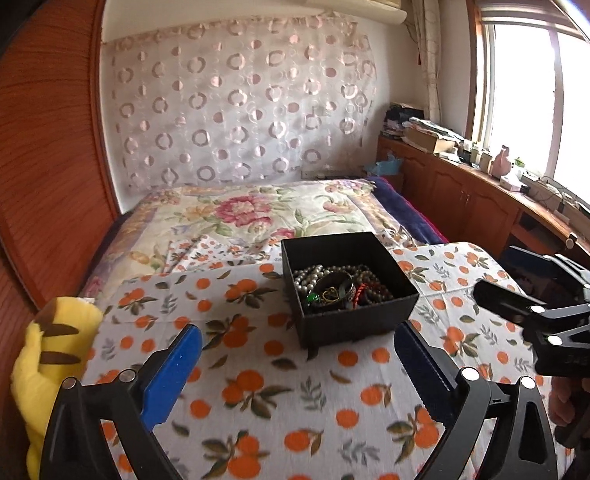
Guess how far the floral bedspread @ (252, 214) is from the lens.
107.6 cm

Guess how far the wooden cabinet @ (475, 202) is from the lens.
115.2 cm

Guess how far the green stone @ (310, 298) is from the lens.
26.3 cm

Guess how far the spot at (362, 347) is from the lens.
23.3 cm

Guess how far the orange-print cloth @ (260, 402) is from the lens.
18.2 cm

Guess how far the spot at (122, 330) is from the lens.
23.6 cm

